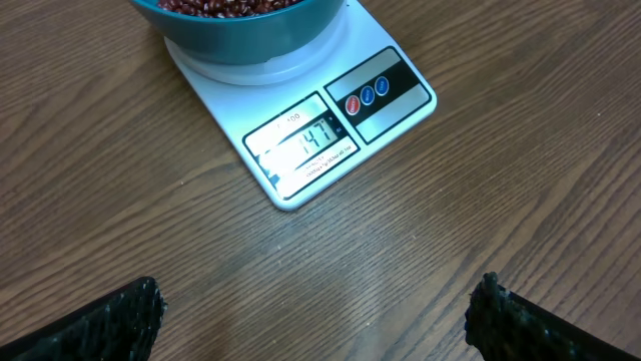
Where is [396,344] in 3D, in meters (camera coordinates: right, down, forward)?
(0.050, 0.109, 0.217)

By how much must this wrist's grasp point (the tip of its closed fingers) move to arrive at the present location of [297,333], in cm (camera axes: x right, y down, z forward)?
(-1.5, 6.8, 12.2)

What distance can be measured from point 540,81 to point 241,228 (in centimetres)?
28.0

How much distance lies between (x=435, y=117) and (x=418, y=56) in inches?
2.35

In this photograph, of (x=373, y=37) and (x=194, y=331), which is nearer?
(x=194, y=331)

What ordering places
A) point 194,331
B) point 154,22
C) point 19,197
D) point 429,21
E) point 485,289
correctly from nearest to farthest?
point 485,289 < point 154,22 < point 194,331 < point 19,197 < point 429,21

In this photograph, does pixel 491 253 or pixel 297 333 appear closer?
pixel 297 333

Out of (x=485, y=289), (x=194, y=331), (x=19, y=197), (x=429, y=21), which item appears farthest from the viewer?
(x=429, y=21)

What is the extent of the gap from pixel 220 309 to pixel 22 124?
21.4 cm

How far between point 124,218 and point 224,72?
5.03 inches

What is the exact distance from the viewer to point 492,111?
271 millimetres

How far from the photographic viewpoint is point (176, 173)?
245mm

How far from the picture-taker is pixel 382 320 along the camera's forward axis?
0.726 feet

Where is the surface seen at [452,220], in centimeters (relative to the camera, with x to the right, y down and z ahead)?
(9.7, 2.9, 24.3)

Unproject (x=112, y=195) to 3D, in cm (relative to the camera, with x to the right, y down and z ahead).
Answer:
(-15.5, 1.0, 23.9)

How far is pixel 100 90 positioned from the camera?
26.3 centimetres

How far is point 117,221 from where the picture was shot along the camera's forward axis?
0.233 metres

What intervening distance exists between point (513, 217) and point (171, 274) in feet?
0.831

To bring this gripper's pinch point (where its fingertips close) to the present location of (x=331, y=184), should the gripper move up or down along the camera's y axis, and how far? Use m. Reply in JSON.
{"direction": "up", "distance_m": 0.032}

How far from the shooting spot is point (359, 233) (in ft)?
0.779

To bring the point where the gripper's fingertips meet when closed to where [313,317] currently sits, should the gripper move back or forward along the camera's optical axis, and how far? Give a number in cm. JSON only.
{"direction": "forward", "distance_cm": 12.5}

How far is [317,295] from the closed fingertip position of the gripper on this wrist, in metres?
0.136

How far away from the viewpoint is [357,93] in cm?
24.8

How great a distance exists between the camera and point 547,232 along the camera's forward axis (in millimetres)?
243

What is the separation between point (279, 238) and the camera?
23.4 centimetres

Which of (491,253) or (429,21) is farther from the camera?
(429,21)

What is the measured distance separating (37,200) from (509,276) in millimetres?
348
